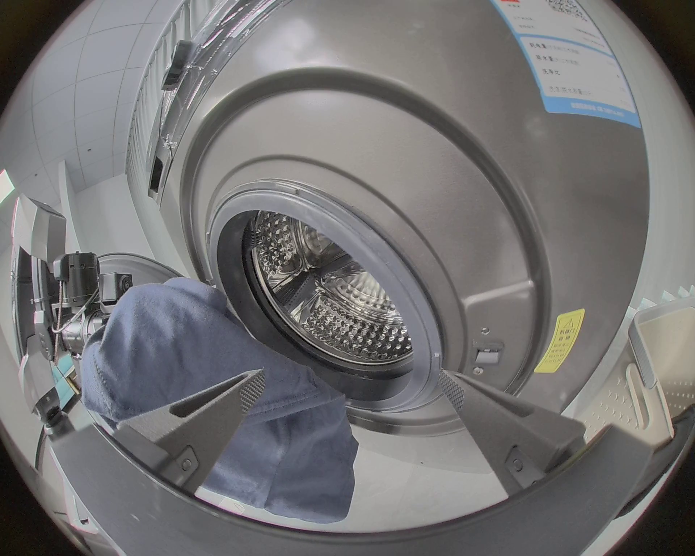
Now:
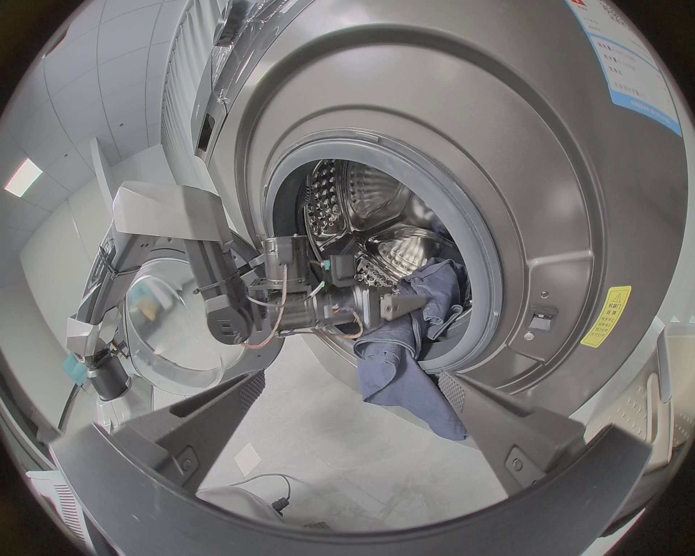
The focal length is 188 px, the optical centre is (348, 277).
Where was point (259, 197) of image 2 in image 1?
[205, 243]
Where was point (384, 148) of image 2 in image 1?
[304, 200]
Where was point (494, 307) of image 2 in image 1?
[434, 349]
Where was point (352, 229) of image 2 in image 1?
[308, 266]
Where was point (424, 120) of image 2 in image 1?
[338, 168]
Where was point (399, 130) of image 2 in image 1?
[316, 180]
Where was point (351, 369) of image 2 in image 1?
hidden
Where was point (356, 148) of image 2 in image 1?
[279, 200]
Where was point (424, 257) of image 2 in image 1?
[381, 290]
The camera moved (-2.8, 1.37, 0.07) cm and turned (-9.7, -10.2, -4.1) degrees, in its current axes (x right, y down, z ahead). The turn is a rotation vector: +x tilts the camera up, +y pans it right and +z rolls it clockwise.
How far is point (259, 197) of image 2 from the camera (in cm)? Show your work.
Match in image 1: (205, 243)
Lens distortion: too large to triangulate
Depth ≈ 25.2 cm
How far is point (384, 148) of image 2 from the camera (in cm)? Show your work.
Match in image 1: (304, 200)
Lens distortion: too large to triangulate
Depth ≈ 10.7 cm
